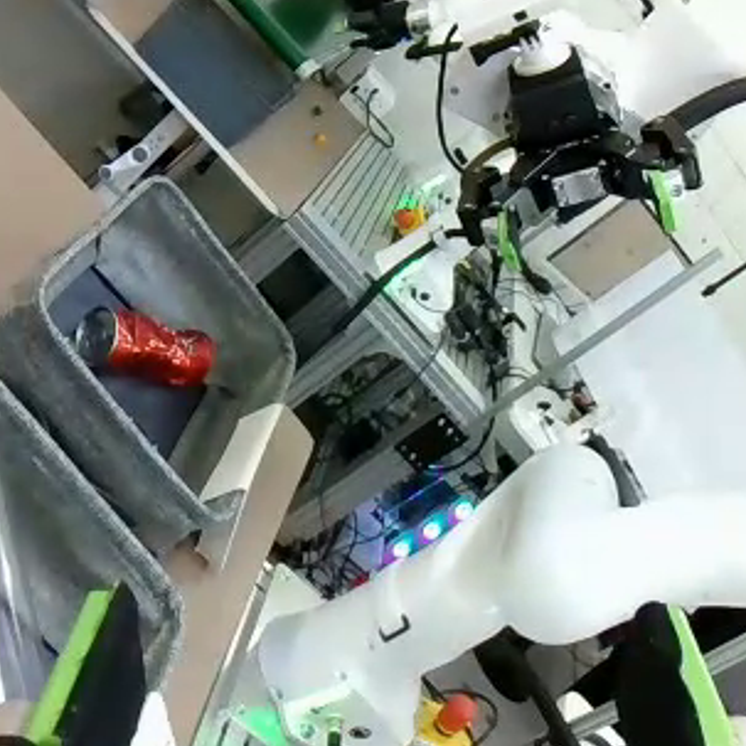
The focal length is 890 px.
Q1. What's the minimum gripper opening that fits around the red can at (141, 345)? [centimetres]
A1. around 5.5 centimetres

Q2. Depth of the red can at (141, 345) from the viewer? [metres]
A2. around 0.751 metres

